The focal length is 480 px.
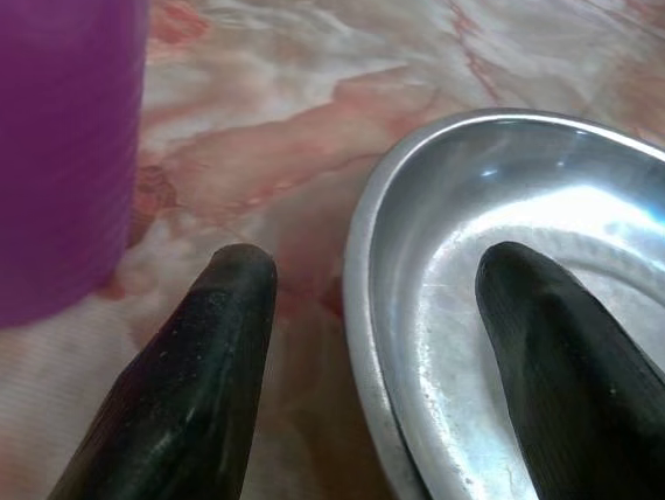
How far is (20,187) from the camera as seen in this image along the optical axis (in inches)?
3.12

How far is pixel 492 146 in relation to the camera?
0.541 feet

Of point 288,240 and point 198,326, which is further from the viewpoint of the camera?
point 288,240

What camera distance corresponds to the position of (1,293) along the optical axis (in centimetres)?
10.2

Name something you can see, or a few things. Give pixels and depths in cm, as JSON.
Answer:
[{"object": "plate", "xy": [579, 252], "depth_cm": 17.2}, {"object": "cup", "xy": [54, 134], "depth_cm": 7.6}]

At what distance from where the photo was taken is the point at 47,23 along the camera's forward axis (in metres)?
0.063

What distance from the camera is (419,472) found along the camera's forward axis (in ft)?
0.265

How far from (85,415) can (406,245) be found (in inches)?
3.53

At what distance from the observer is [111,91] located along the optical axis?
81 mm

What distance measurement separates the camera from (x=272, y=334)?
0.419 ft

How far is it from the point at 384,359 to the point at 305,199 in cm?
7.7

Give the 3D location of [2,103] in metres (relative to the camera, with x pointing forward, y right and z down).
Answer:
(0.066, -0.045, -0.020)

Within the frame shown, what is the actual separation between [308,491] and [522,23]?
0.363m

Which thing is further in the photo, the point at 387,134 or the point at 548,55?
the point at 548,55

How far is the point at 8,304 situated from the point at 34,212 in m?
0.032

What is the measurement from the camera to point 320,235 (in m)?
0.156

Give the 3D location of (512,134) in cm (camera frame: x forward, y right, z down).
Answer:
(16.7, 6.5, -4.1)

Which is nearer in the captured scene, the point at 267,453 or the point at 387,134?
the point at 267,453
